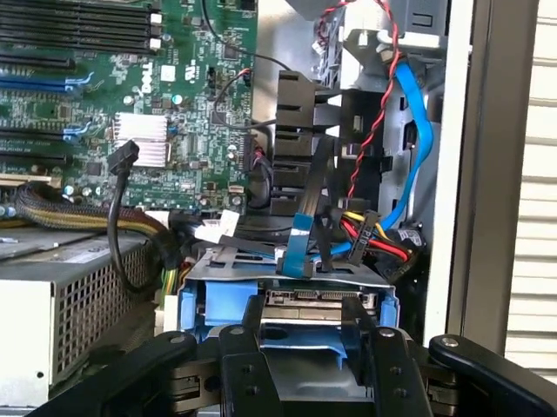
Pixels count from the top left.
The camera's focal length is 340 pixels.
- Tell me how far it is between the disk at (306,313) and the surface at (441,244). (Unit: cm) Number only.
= 7.7
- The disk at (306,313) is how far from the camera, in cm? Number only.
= 18.2
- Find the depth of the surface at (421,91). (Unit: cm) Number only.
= 19.1
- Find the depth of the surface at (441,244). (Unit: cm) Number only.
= 16.6
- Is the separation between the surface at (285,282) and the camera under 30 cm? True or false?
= true
